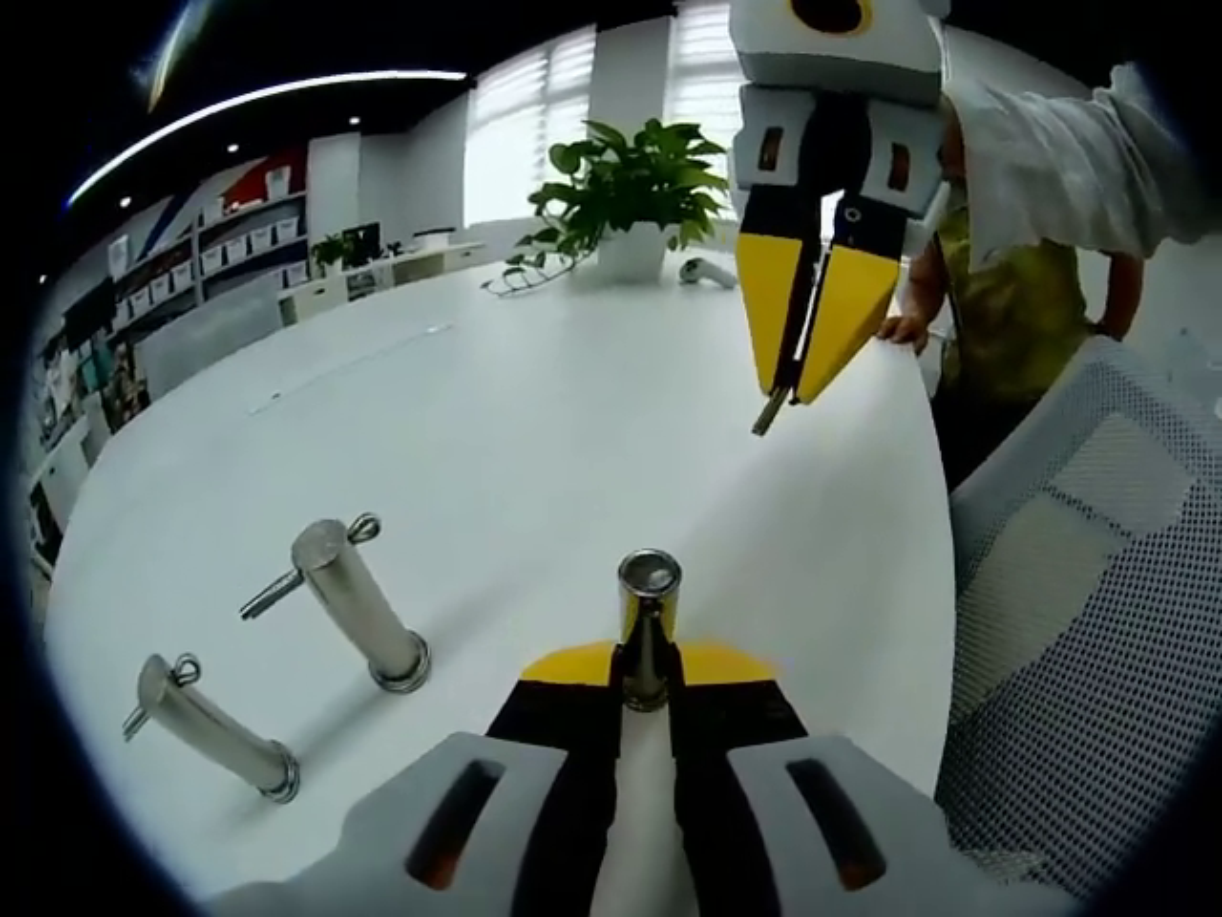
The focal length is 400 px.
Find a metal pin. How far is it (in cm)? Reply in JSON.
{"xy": [652, 574], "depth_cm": 9.0}
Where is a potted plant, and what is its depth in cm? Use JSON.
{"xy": [634, 190], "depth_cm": 60.9}
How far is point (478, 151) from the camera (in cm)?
276.4
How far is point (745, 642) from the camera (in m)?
0.134
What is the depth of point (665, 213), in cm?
65.0
